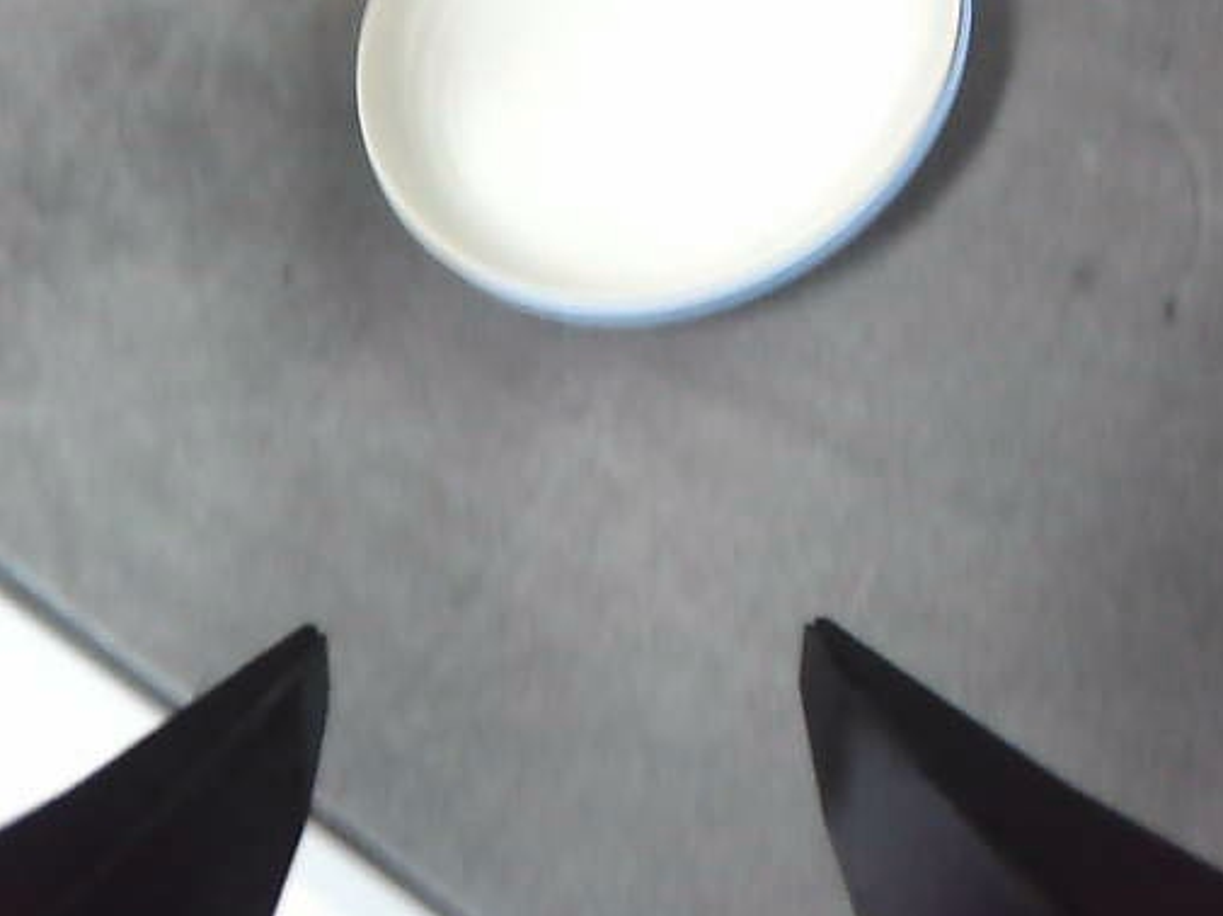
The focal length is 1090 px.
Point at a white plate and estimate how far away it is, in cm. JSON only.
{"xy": [662, 47], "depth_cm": 38.6}
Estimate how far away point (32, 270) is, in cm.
47.1
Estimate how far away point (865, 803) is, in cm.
10.1
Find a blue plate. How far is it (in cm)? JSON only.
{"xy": [923, 149], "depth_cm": 32.3}
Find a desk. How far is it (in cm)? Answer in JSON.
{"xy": [567, 519], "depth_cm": 35.3}
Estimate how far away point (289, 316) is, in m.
0.417
